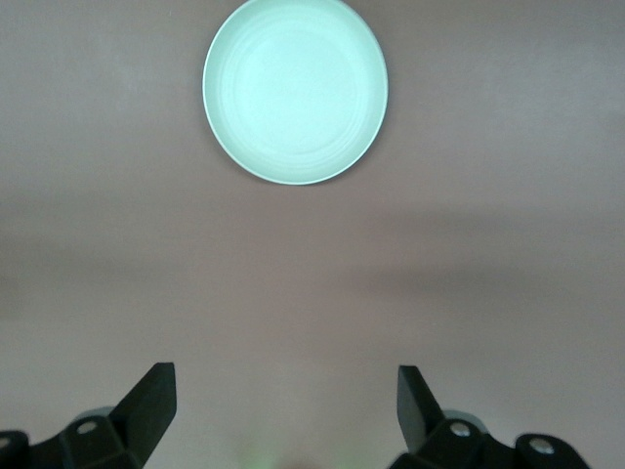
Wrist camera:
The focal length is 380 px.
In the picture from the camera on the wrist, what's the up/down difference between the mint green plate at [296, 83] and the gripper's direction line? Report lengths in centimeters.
Up by 22 cm
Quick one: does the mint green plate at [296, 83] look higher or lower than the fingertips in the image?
Higher
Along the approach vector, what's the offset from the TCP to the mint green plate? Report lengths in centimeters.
34 cm
